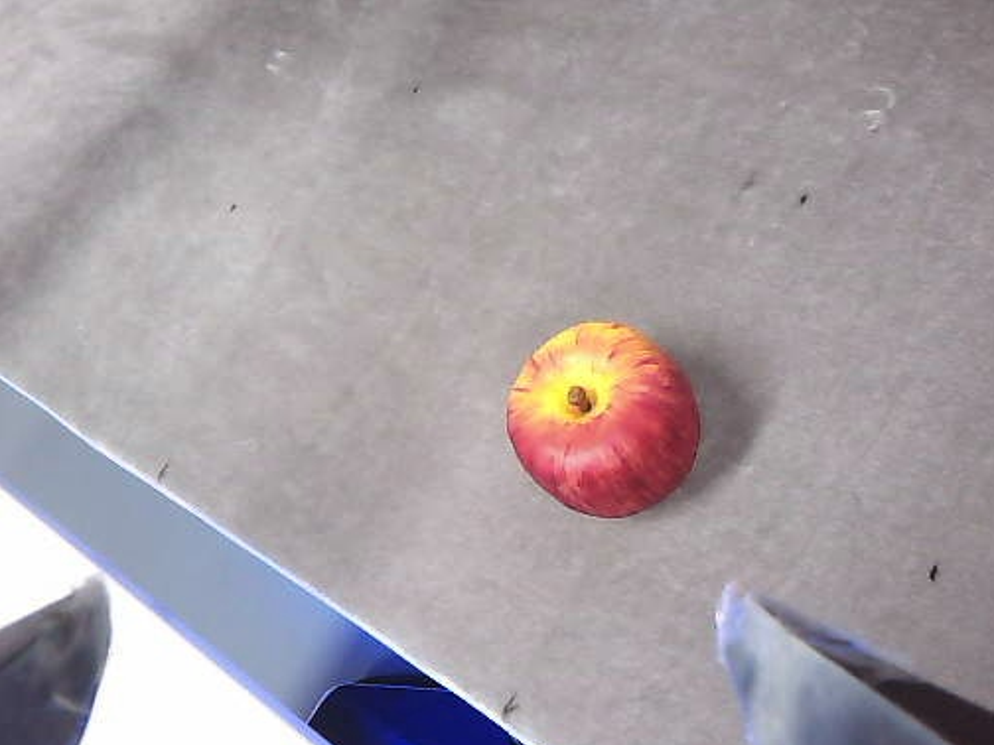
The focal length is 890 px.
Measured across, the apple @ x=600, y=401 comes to 72 mm.
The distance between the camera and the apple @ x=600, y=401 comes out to 321 mm.
